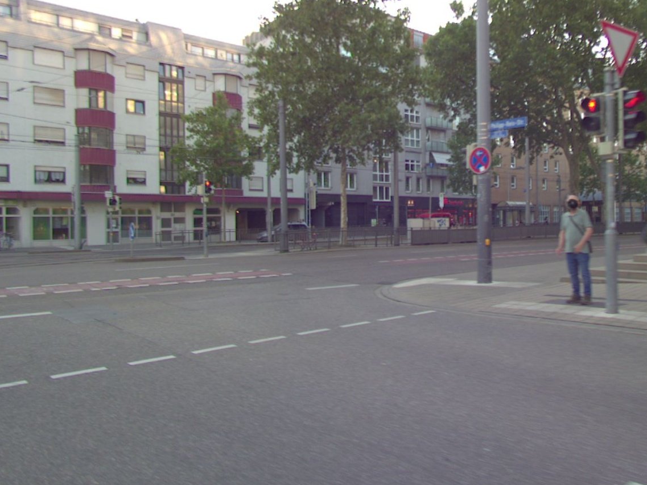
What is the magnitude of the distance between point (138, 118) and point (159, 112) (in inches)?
70.4

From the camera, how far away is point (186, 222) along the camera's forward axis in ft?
164

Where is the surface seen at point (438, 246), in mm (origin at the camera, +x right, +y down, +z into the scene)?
(6488, 238, 31282)

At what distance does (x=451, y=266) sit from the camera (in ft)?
62.4

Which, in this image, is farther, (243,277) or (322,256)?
(322,256)

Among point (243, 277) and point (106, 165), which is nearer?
point (243, 277)

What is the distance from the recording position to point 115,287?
14342mm

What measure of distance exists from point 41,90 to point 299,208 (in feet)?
75.5

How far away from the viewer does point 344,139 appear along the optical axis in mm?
24720

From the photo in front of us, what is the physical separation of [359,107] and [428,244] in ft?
27.5

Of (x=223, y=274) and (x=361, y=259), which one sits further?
(x=361, y=259)

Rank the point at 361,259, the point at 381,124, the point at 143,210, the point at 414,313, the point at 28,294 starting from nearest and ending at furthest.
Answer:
the point at 414,313 < the point at 28,294 < the point at 361,259 < the point at 381,124 < the point at 143,210

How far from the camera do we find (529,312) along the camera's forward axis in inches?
338

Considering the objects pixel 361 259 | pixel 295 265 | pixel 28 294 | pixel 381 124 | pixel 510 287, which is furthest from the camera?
pixel 381 124

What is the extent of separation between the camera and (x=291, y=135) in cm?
2804

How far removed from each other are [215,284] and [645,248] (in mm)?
13191

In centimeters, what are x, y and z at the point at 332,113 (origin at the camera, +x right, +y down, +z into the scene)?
(48, -594, 2685)

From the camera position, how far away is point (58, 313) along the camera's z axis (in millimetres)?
10650

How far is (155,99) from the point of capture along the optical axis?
48.1 metres

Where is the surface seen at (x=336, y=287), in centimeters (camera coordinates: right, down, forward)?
(37, 108, 1427)

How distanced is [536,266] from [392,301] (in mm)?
9344

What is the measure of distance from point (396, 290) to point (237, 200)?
129ft

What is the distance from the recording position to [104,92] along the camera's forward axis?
4515 centimetres
